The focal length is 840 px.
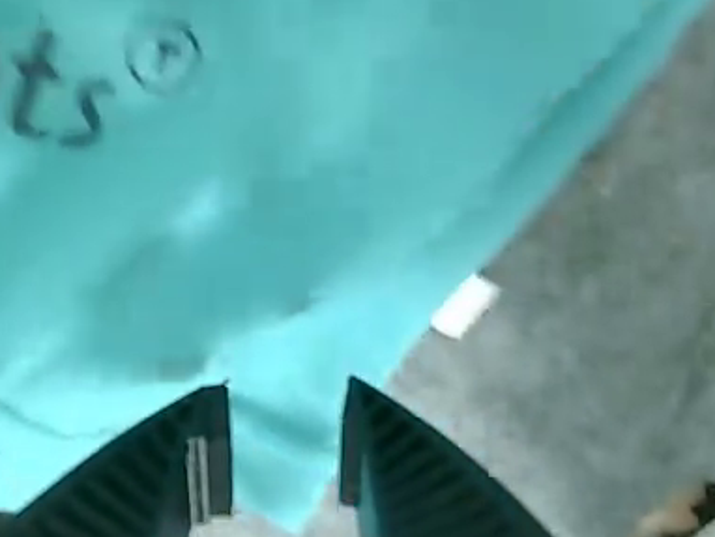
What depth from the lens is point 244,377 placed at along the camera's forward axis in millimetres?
170

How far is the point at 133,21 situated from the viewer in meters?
0.131

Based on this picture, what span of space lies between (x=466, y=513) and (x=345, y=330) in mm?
75

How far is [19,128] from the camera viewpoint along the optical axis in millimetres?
134

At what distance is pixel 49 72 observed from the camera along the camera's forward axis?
131 mm

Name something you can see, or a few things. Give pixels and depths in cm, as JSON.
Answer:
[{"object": "teal shirt", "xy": [244, 100], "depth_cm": 14.3}, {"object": "small white tag", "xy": [466, 305], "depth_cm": 18.1}]

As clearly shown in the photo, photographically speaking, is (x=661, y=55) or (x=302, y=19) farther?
(x=661, y=55)

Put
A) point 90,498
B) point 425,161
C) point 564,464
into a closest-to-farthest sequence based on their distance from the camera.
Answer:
1. point 90,498
2. point 425,161
3. point 564,464

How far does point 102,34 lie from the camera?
0.429 ft

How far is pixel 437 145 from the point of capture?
0.158 metres

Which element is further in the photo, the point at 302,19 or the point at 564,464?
the point at 564,464

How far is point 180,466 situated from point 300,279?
56 mm

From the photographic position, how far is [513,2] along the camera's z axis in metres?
0.148

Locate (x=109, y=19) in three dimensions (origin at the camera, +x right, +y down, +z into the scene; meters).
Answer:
(-0.039, -0.039, 0.130)

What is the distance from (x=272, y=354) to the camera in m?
0.170

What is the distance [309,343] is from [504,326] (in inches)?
1.74

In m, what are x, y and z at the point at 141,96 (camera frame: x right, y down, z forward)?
(-0.036, -0.029, 0.138)
